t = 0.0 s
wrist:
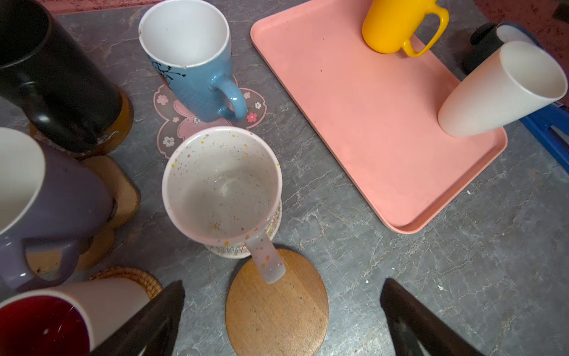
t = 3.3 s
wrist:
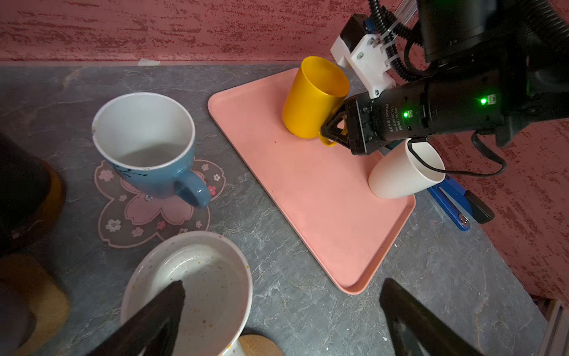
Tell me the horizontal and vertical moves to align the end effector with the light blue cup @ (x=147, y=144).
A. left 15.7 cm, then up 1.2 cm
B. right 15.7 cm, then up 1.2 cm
A.
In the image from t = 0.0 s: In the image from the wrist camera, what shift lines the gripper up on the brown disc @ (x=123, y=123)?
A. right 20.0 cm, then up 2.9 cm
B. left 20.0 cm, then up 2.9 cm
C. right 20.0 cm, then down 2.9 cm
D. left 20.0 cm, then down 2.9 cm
B.
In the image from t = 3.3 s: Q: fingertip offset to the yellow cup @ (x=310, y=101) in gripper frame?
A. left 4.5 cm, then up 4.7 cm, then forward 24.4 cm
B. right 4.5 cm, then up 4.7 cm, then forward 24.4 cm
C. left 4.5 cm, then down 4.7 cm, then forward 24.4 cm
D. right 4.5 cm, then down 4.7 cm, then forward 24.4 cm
B.
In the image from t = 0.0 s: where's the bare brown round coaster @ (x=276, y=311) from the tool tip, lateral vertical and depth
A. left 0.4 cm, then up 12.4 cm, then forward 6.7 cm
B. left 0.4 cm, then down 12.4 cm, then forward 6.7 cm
B.
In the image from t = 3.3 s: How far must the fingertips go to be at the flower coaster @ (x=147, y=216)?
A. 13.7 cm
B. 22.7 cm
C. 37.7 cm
B.
